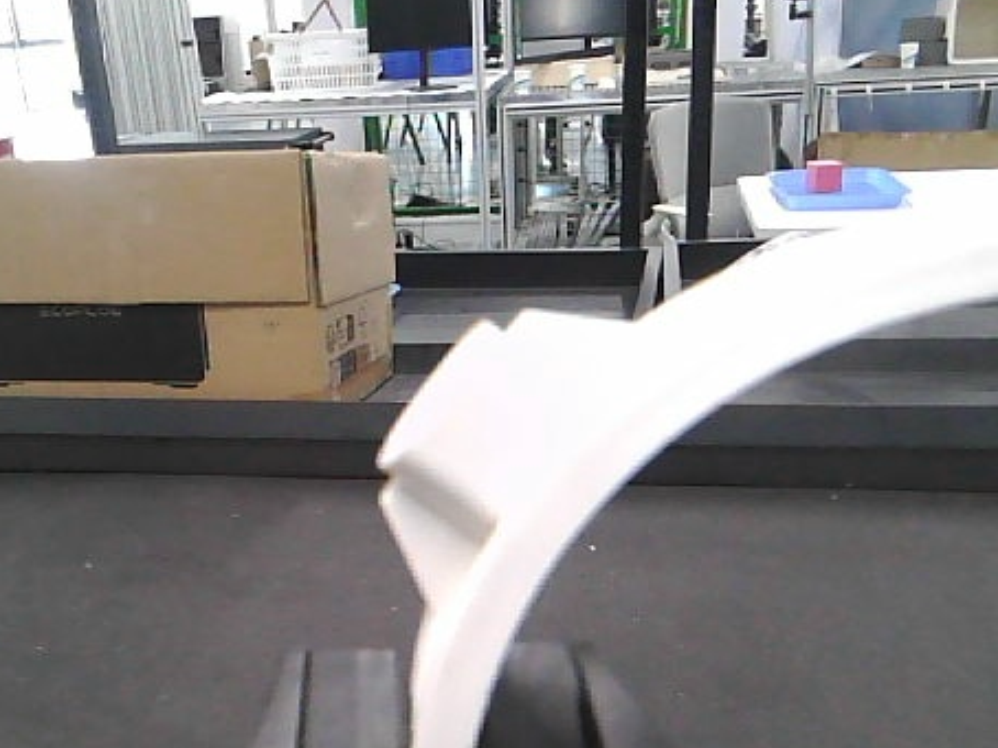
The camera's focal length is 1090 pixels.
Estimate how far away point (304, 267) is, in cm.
92.4
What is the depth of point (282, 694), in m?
0.10
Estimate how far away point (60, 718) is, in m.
0.68
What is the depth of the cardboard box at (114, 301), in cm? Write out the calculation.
True size ≈ 21.3 cm
Endpoints: (114, 157), (114, 394)
Size in the image = 394 - 157 = 237 px
Distance = focal length × true size / size in the image = 1090 × 21.3 / 237 = 98.0 cm
